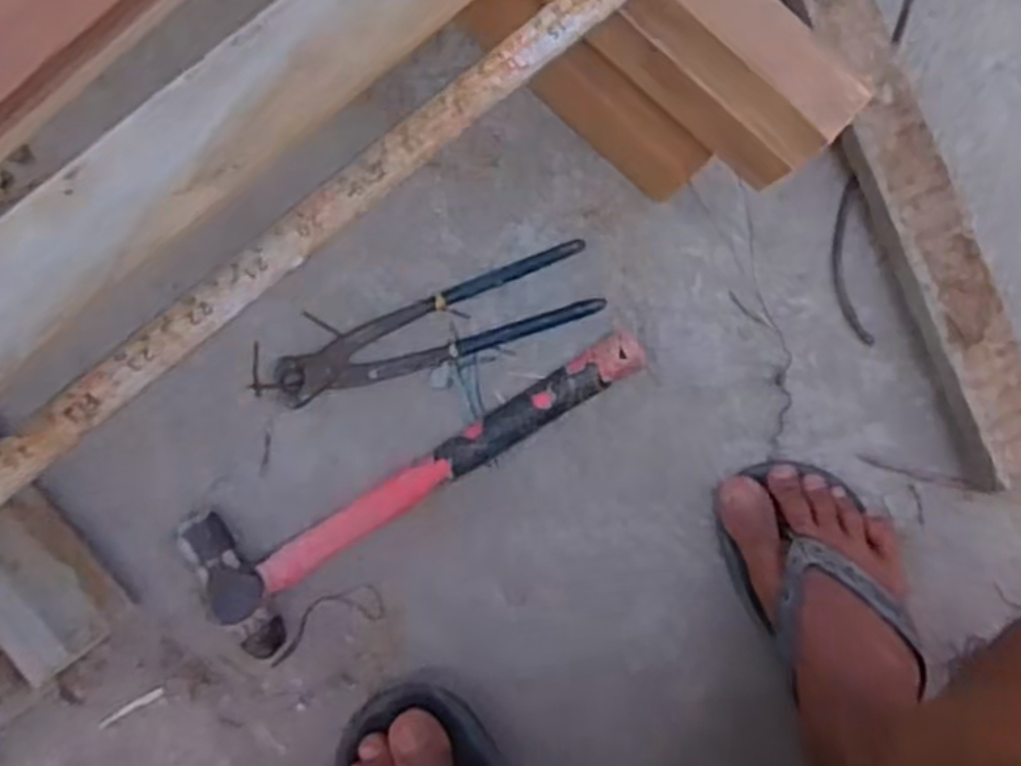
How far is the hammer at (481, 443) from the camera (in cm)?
62.9
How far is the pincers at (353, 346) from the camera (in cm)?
65.7
